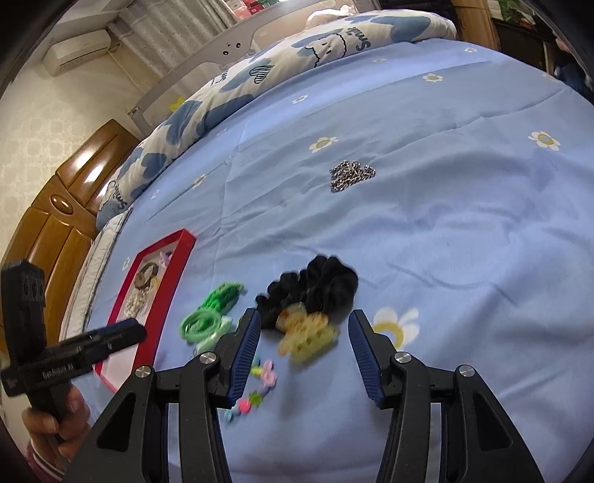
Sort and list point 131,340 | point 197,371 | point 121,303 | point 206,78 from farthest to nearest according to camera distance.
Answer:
point 206,78 → point 121,303 → point 131,340 → point 197,371

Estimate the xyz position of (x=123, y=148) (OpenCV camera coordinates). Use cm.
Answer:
(-134.5, -80.4, 118.5)

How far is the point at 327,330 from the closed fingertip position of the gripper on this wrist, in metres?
0.02

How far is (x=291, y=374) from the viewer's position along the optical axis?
0.15 m

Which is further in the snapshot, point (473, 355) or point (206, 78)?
point (206, 78)

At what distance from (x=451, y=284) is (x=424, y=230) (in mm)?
55

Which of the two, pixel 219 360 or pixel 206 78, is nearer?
pixel 219 360

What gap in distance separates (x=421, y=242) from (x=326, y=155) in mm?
198

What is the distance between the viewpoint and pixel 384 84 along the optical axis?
366 millimetres

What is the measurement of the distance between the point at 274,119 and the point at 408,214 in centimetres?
45.5

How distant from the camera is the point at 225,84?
685mm

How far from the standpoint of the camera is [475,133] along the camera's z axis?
190 mm

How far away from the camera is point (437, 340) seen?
10.8 centimetres

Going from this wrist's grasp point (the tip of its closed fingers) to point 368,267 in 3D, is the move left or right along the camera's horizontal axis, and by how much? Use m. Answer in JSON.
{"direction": "right", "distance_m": 0.051}

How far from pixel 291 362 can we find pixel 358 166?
22.4 centimetres

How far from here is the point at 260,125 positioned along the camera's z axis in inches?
19.96

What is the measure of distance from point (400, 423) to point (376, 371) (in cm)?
2.7

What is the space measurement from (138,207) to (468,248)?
1027 millimetres

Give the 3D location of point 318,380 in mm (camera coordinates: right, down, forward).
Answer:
(11, 86, 141)

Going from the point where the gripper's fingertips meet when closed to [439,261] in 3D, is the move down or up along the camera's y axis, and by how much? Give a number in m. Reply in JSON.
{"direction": "up", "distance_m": 0.032}

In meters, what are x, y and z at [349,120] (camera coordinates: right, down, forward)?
(0.079, -0.225, 0.329)

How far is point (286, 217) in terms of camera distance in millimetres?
264

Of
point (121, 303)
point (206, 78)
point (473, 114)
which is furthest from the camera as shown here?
point (206, 78)

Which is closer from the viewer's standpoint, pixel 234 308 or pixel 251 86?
pixel 234 308

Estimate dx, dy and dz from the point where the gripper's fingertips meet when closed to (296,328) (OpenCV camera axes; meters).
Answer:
(-0.005, 0.014, 0.022)

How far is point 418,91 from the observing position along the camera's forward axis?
0.30 m

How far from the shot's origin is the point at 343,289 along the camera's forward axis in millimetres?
157
